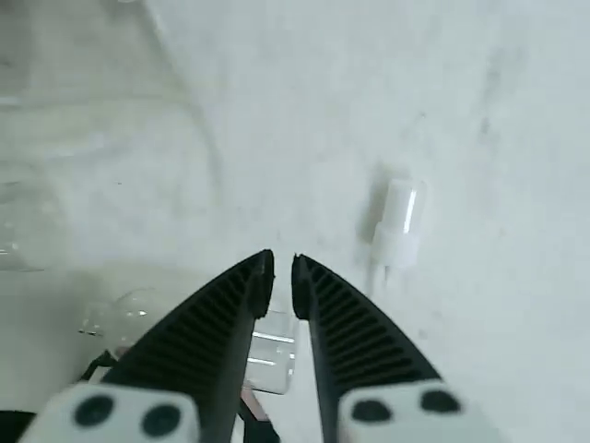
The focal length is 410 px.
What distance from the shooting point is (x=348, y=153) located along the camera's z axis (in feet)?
0.70

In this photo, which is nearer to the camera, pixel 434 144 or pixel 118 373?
pixel 118 373

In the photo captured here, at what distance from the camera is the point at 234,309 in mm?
109

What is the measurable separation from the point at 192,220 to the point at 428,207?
126 mm

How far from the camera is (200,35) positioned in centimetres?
19.2

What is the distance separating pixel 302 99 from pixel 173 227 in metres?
0.10

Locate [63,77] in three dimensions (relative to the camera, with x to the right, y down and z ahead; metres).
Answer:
(-0.114, -0.069, 0.198)

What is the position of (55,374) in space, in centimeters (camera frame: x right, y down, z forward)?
(-14.8, 9.1, 24.8)

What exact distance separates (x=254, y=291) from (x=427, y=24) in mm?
152

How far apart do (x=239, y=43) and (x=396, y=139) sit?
8.9cm

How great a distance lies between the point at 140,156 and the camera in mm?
209

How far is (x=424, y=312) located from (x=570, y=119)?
0.417 feet

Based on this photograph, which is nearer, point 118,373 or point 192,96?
point 118,373

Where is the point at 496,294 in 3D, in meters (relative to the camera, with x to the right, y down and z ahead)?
(0.112, 0.042, 0.242)

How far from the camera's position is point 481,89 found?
0.20m

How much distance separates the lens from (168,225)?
22.2 centimetres

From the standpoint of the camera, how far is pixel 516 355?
0.840 ft

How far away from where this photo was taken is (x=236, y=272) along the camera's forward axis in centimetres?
12.3

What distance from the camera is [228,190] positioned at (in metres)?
0.22
